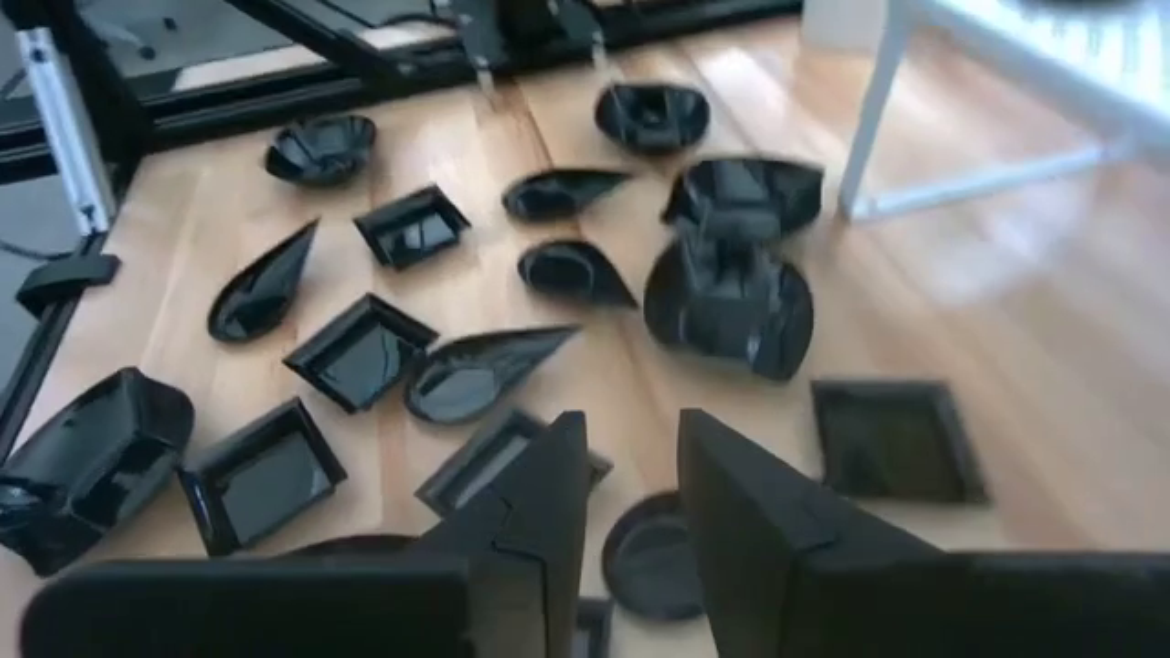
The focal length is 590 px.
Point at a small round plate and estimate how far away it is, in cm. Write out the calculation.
Location: (648, 556)
Endpoints: (634, 507), (661, 621)
Size in the image = sqrt((661 - 634)**2 + (621 - 507)**2) = 117 px
Physical size ~ 4.6 cm
Depth = focal length * physical size / size in the image = 590 * 4.6 / 117 = 23.2 cm
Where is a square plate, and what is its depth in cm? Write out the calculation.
Location: (896, 446)
Endpoints: (819, 441), (967, 441)
Size in the image = 967 - 819 = 148 px
Physical size ~ 6.2 cm
Depth = focal length * physical size / size in the image = 590 * 6.2 / 148 = 24.7 cm
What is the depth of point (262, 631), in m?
0.036
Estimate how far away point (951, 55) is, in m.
0.504
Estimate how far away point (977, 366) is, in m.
0.295
